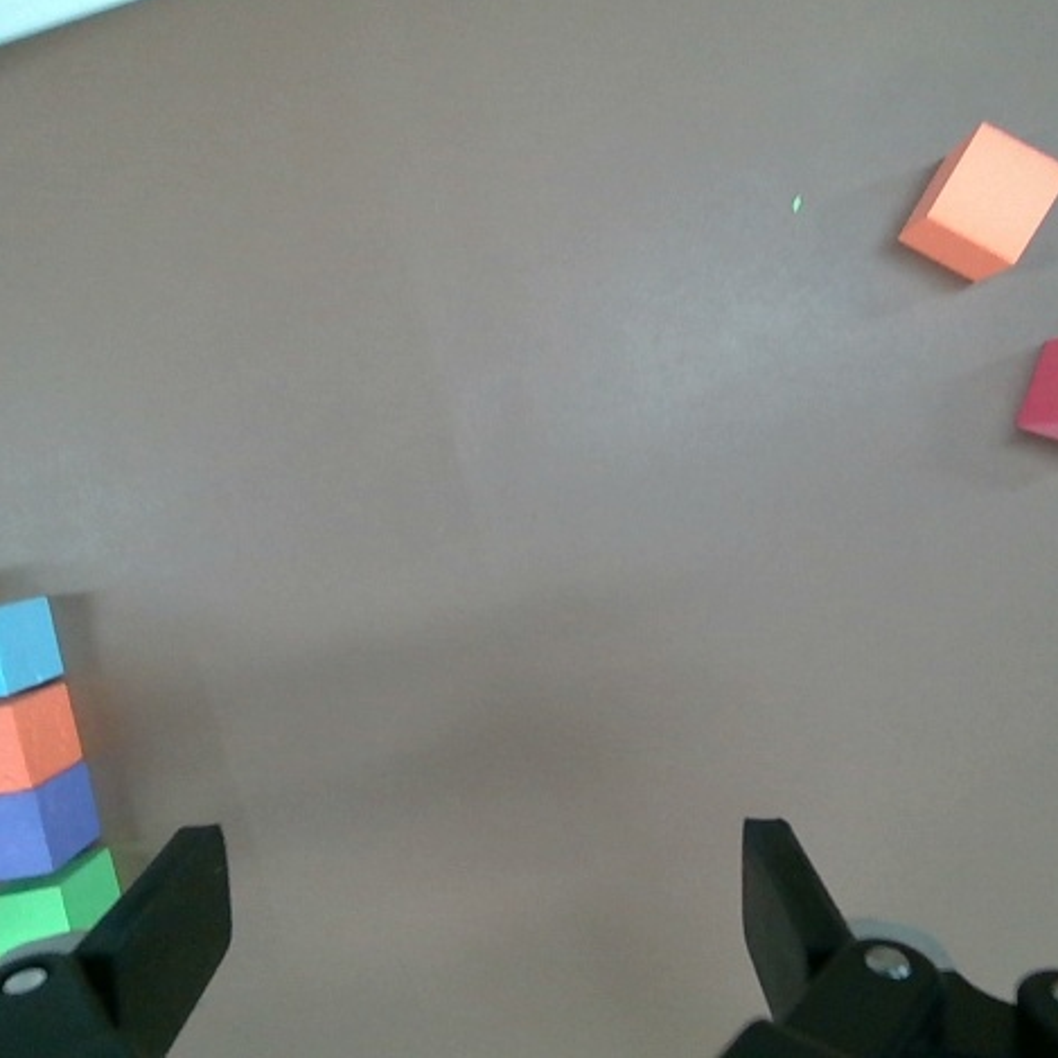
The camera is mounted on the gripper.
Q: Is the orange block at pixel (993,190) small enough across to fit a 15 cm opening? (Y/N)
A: Y
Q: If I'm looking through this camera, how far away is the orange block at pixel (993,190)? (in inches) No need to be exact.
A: 20 in
